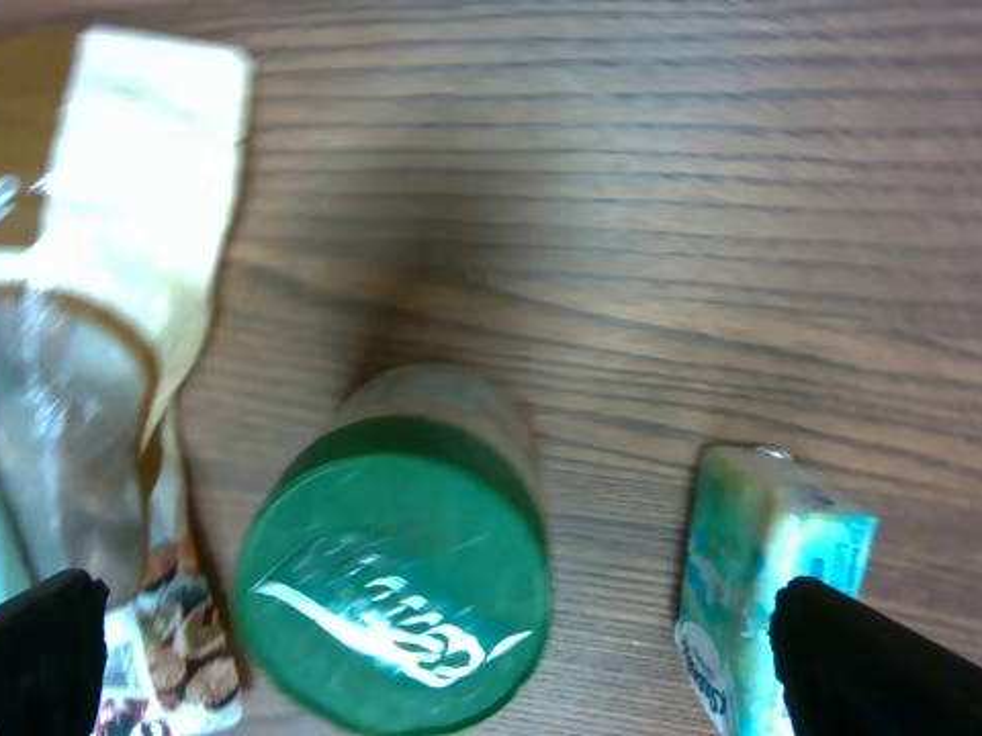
What's the lateral misalignment of the snack pouch located at (x=37, y=146) relative to the jaws?

Left: 108 millimetres

Say how far the tool tip is from the green-lidded jar located at (x=395, y=595).

28 millimetres

If the hand keeps moving straight where it points, how far until the fingertips are level with the snack pouch located at (x=37, y=146)?

105 millimetres

